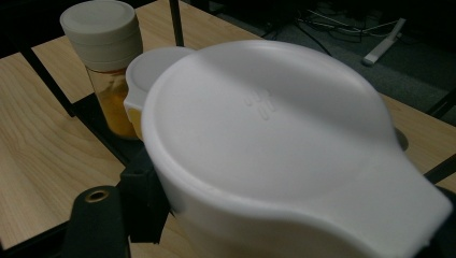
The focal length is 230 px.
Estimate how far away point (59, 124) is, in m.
0.307
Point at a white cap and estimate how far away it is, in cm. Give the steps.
Location: (100, 24)
Edges: (71, 41), (138, 28)
Size in the image = sqrt((138 - 71)^2 + (41 - 28)^2) = 68 px
Real size ≈ 5.2 cm
Distance = focal length * real size / size in the image = 230 * 5.2 / 68 = 17.6 cm
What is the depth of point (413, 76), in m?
1.421
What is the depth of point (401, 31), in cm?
172.8
